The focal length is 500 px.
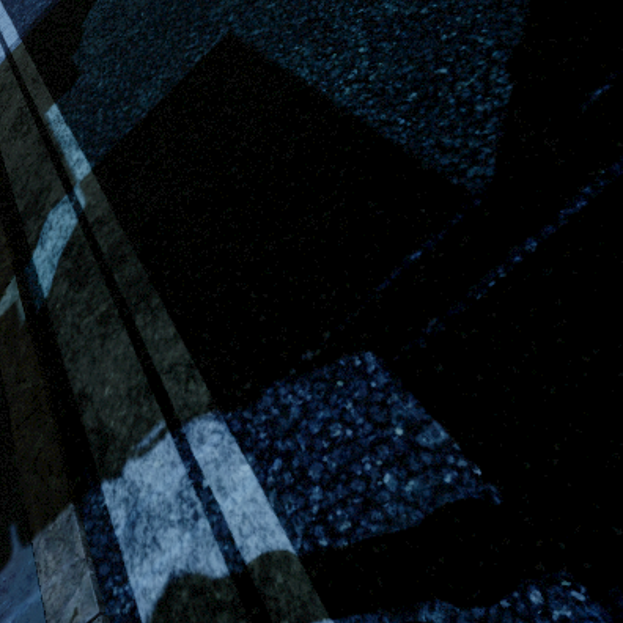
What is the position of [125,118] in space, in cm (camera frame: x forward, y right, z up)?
(394, -136, 137)

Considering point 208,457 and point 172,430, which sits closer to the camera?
point 208,457

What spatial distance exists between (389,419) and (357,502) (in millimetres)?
309

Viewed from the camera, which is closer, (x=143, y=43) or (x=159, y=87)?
(x=159, y=87)

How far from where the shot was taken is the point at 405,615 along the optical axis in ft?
4.58

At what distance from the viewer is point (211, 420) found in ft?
7.00

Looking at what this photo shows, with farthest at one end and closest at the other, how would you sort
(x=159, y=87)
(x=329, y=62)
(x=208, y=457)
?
1. (x=159, y=87)
2. (x=329, y=62)
3. (x=208, y=457)

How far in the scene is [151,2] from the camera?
4.75 m

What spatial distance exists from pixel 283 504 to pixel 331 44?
2.55 metres

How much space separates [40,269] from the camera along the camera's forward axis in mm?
3570

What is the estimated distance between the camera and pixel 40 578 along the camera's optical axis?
2141 mm

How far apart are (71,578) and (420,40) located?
300 cm

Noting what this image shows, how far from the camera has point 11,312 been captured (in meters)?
3.37

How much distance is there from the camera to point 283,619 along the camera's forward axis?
5.13 feet

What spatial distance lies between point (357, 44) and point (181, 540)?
266 centimetres

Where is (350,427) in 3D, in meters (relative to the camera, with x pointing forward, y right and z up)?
(1.80, 0.14, -0.43)

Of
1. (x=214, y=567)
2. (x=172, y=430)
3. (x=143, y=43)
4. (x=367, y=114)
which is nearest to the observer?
(x=214, y=567)

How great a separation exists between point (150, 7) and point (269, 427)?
4.25 meters

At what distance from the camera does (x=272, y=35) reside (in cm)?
344

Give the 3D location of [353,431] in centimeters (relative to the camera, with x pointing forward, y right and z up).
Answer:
(178, 15, -44)

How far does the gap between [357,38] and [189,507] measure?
8.49ft

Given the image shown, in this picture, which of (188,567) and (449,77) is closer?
(188,567)

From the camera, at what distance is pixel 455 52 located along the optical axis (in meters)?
2.51
